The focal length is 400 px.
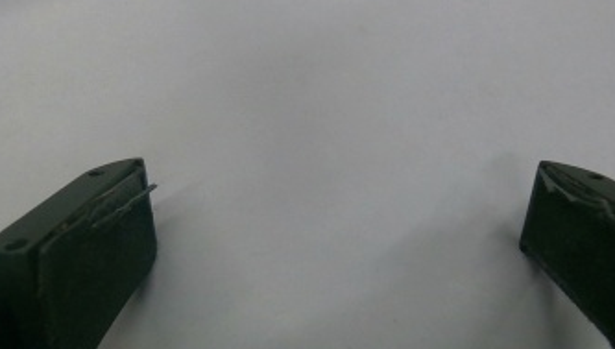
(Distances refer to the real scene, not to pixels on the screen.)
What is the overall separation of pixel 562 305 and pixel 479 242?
0.090 ft

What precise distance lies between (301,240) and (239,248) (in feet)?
0.06

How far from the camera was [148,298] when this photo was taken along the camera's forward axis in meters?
0.11

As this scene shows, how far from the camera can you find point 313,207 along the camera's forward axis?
4.71 inches

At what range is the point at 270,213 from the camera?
11.9 centimetres

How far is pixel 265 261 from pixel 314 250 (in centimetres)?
1.5

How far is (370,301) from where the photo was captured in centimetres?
11.0

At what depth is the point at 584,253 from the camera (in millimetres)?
68

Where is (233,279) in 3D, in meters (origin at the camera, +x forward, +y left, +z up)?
(0.112, 0.021, -0.030)

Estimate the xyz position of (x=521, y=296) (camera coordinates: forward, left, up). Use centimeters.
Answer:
(11.0, -6.0, -3.4)

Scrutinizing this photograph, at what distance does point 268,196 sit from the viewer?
12.1 cm

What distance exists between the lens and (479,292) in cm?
11.1

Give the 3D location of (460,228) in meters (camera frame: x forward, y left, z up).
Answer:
(0.117, -0.045, -0.016)

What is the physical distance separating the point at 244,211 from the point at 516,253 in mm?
80

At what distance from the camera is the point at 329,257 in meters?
0.11

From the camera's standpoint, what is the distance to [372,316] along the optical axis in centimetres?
10.8

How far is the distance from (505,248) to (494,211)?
0.01 m
